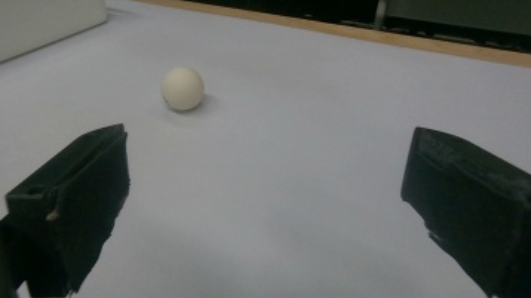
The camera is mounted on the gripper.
Estimate the smooth cream ball's real width, not how big it looks in the image. No need to be exact. Answer: ~4 cm
depth from camera for the smooth cream ball
No need to be exact. Answer: ~28 cm
